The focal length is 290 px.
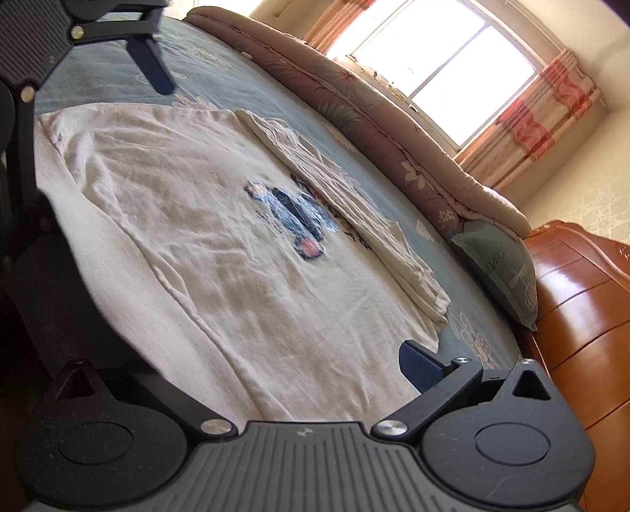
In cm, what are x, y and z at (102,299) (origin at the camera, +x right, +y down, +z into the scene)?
(-7.2, 1.4, 8.2)

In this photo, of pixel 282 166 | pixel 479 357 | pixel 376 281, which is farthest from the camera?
pixel 479 357

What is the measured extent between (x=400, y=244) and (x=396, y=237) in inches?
0.55

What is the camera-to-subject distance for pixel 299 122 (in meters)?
0.679

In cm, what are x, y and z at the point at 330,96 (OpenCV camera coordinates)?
(6.3, -60.4, 101.3)

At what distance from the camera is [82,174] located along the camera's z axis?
15.4cm

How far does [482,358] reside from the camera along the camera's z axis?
0.461 metres

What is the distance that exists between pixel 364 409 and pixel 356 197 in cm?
36.2

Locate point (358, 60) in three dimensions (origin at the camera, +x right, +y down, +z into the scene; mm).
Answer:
(422, -1855, 2372)

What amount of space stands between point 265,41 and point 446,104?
1.913m

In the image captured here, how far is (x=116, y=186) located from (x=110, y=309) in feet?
0.454

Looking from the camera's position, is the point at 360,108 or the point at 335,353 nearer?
the point at 335,353

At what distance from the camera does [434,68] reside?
7.201 ft

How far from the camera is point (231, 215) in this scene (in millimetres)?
240

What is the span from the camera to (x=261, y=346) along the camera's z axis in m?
0.176

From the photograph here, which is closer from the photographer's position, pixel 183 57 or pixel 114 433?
pixel 114 433

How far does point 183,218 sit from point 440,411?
0.658 ft

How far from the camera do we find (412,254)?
1.720ft

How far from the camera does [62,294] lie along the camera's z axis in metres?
0.111

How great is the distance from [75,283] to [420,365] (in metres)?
0.166

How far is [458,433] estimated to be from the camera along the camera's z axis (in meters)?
0.050

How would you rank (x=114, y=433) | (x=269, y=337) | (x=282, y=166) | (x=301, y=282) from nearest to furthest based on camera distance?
(x=114, y=433)
(x=269, y=337)
(x=301, y=282)
(x=282, y=166)

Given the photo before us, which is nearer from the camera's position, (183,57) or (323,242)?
(323,242)
